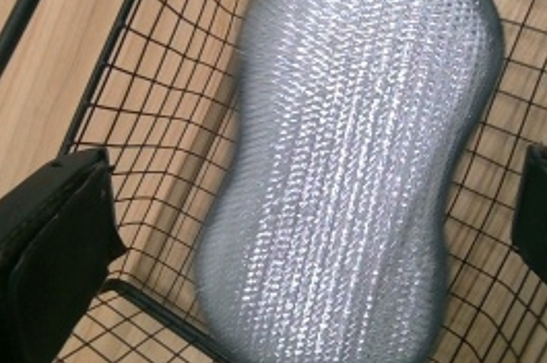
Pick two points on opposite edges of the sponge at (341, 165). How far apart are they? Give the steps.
Physical size ~ 7.7 cm
Endpoints: (240, 142), (447, 190)
Size in the image = sqrt((447 - 240)**2 + (190 - 142)**2) = 212 px
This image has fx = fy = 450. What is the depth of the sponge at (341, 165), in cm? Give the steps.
Depth = focal length * physical size / size in the image = 450 * 7.7 / 212 = 16.3 cm
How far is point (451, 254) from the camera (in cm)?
17.4
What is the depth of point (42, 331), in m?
0.065
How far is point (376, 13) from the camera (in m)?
0.163
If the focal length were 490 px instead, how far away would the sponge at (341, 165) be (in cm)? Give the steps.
Depth = focal length * physical size / size in the image = 490 * 7.7 / 212 = 17.8 cm
